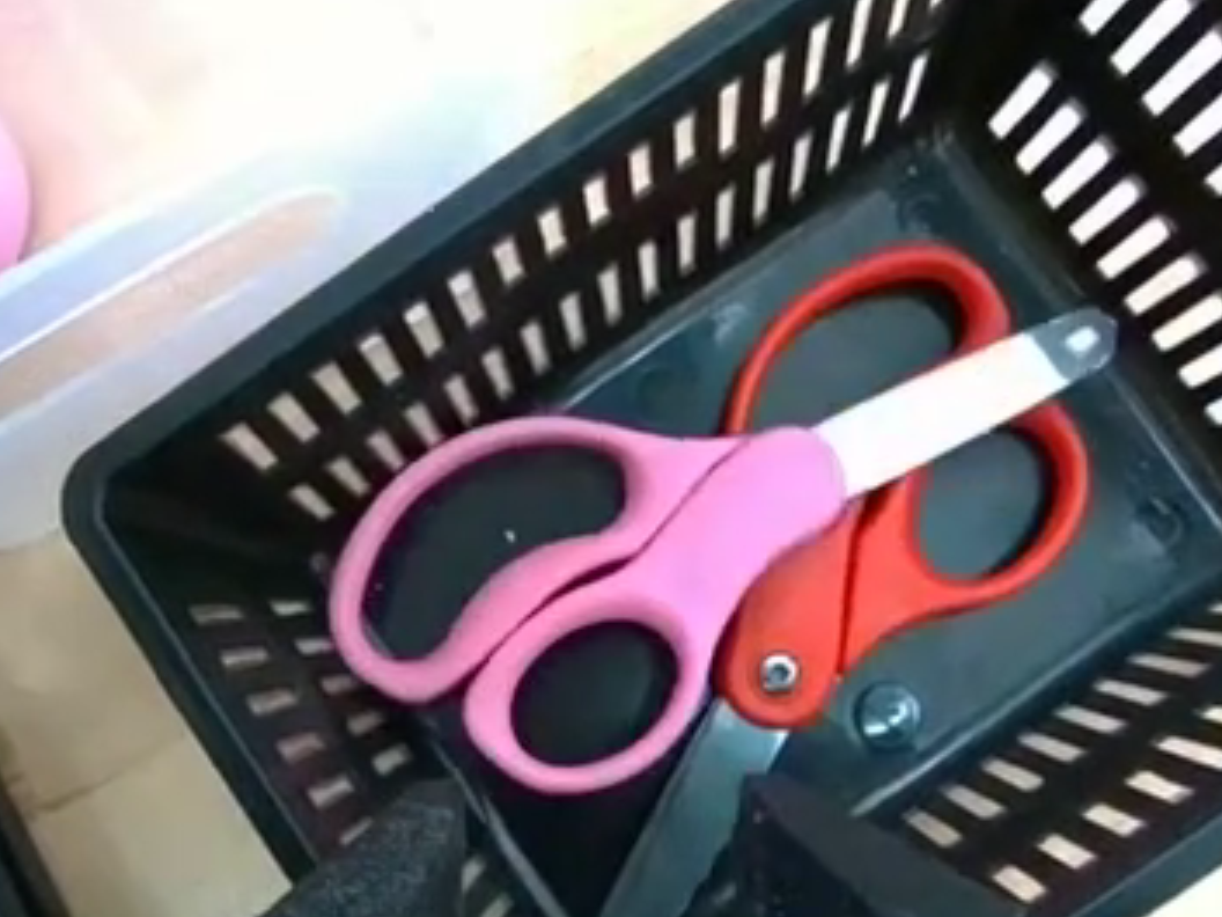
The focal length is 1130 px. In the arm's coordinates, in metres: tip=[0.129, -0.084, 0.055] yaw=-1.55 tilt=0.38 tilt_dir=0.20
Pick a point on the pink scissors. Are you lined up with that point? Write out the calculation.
Pink scissors: at (723, 494)
Spot straight below the gripper: (599, 768)
Error right in the image ~ 0.019 m
Error up in the image ~ 0.039 m
Image right, in the arm's axes = (cos(yaw), sin(yaw)) = (cos(-1.55), sin(-1.55)) = (0.021, -1.000)
Image up, in the arm's axes = (-sin(yaw), cos(yaw)) = (1.000, 0.021)
Move = error right * image right + error up * image up = 0.019 * (0.021, -1.000) + 0.039 * (1.000, 0.021) = (0.039, -0.018) m
Target = tip + move = (0.129, -0.084) + (0.039, -0.018) = (0.168, -0.102) m
Length of the move = sqrt(0.039**2 + (-0.018)**2) = 0.043 m
Lined up (within 0.02 m)? 0.043 >= 0.02, so no
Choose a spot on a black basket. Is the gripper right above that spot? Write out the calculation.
Black basket: at (1157, 144)
Spot straight below the gripper: (599, 768)
Error right in the image ~ 0.076 m
Error up in the image ~ 0.083 m
Image right, in the arm's axes = (cos(yaw), sin(yaw)) = (cos(-1.55), sin(-1.55)) = (0.021, -1.000)
Image up, in the arm's axes = (-sin(yaw), cos(yaw)) = (1.000, 0.021)
Move = error right * image right + error up * image up = 0.076 * (0.021, -1.000) + 0.083 * (1.000, 0.021) = (0.085, -0.074) m
Target = tip + move = (0.129, -0.084) + (0.085, -0.074) = (0.214, -0.158) m
Length of the move = sqrt(0.085**2 + (-0.074)**2) = 0.113 m
Lined up (within 0.02 m)? 0.113 >= 0.02, so no
